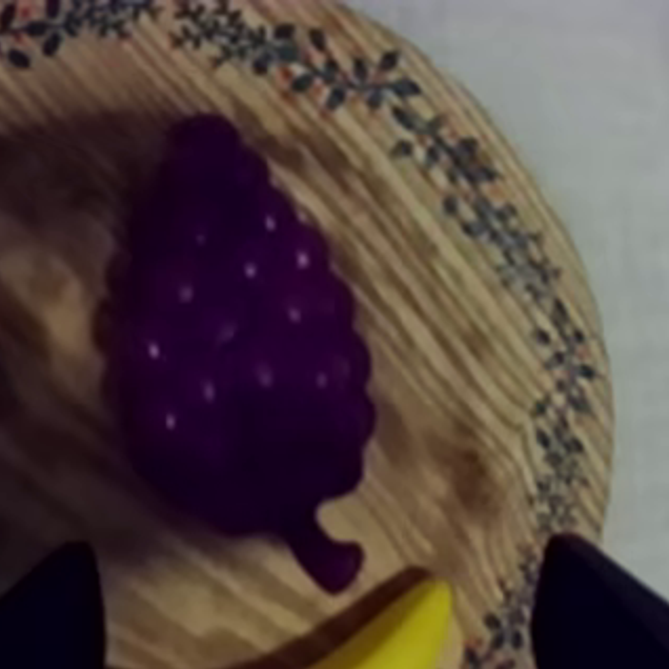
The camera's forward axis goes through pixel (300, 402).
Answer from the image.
Assuming the axes x forward, y right, z down, what is the location of the grapes in inches relative to the camera?
[8.2, -0.7, -0.1]
